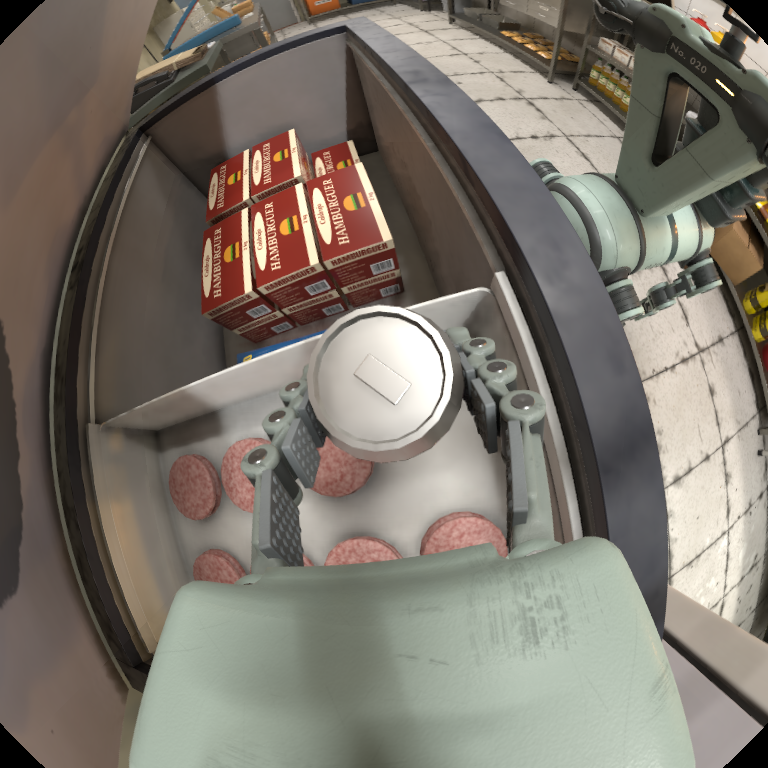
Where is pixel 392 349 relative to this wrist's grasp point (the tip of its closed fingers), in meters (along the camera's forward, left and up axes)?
(-0.034, -0.001, 0.010)

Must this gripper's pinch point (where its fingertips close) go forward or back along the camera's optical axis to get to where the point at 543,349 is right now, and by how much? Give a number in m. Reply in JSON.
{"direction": "forward", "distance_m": 0.077}

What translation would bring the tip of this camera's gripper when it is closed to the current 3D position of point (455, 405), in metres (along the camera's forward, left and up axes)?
(-0.034, -0.025, -0.011)

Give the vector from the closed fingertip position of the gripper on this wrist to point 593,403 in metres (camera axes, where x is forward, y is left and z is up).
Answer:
(0.029, -0.142, -0.016)

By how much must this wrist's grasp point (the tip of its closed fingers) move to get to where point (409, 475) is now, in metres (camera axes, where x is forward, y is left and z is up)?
(0.220, -0.029, -0.116)

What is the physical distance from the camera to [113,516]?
0.298 m

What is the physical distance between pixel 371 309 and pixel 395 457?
58mm

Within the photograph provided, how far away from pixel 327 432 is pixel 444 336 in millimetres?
60

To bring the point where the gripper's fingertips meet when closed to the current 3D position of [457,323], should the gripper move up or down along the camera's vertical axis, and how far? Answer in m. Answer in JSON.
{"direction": "up", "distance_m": 0.065}

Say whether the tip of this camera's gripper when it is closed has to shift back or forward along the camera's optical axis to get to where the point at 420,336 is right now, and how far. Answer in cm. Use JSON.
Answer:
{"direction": "back", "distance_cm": 3.5}

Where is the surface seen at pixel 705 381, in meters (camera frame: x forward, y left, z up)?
(0.873, -1.492, 0.012)

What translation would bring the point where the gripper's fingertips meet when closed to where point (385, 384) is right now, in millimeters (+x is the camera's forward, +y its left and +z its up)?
(-37, 2, -3)

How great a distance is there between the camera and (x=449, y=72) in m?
1.416

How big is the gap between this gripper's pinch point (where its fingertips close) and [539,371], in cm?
14.1

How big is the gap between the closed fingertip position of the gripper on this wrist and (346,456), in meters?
0.231

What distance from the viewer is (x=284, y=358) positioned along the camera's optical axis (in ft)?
1.000

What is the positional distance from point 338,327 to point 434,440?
57 millimetres

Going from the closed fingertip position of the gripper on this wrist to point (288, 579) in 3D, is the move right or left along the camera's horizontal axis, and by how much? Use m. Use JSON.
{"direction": "left", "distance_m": 0.020}

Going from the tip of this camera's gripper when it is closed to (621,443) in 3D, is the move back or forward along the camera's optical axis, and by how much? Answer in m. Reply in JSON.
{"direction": "forward", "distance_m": 0.020}

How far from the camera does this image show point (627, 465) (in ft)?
0.546
